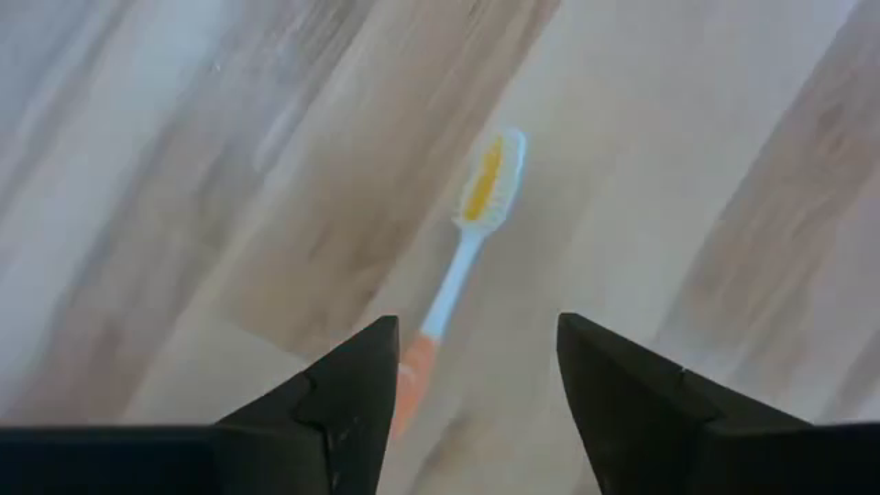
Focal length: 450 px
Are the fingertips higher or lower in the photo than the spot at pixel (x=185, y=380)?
In the photo, the fingertips appear higher than the spot at pixel (x=185, y=380).
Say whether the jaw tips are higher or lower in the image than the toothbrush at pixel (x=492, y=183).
The jaw tips are lower in the image.
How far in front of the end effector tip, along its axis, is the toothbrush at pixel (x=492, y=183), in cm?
Still 3.8 centimeters.
